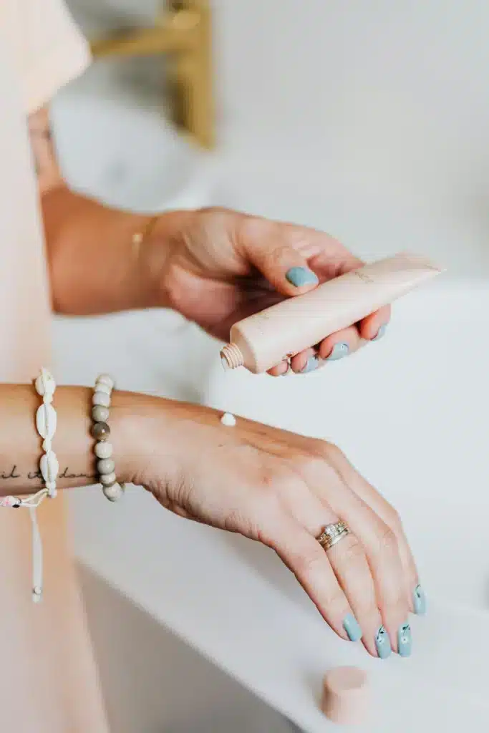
how wide the beige cap on counter at x=346, y=696 is? [centimetres]
Answer:
2.2
Which thing is bigger actually, the cream tube at x=322, y=312 or the beaded bracelet at x=103, y=438?
Answer:
cream tube
If you stretched a string from the beige cap on counter at x=346, y=696 straight to the beaded bracelet at x=103, y=438, how long would it be? [centimetres]
Answer:
16.9
